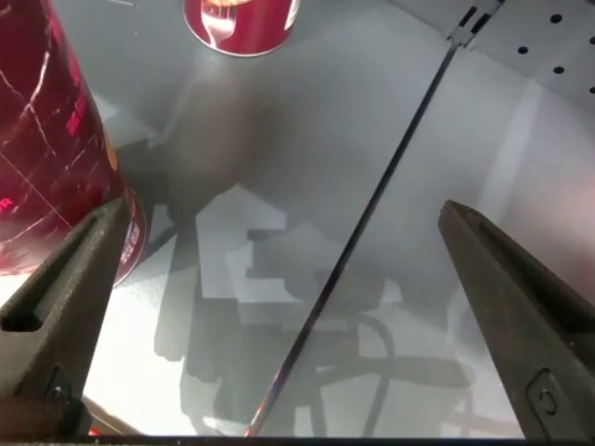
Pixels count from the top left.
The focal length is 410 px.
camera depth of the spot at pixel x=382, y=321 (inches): 8.4
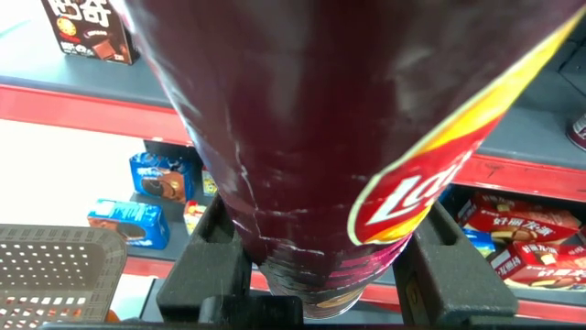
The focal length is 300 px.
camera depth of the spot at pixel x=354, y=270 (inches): 2.9
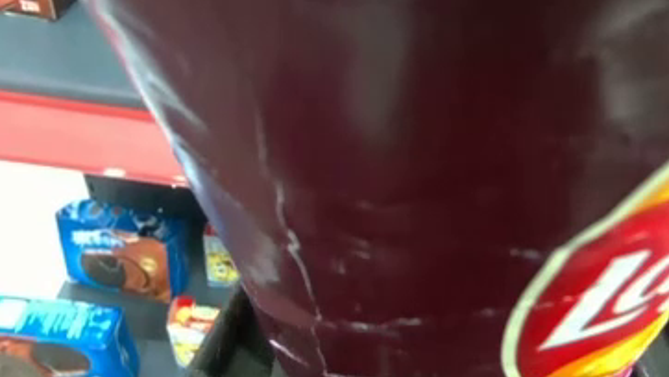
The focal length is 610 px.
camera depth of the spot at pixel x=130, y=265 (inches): 26.9
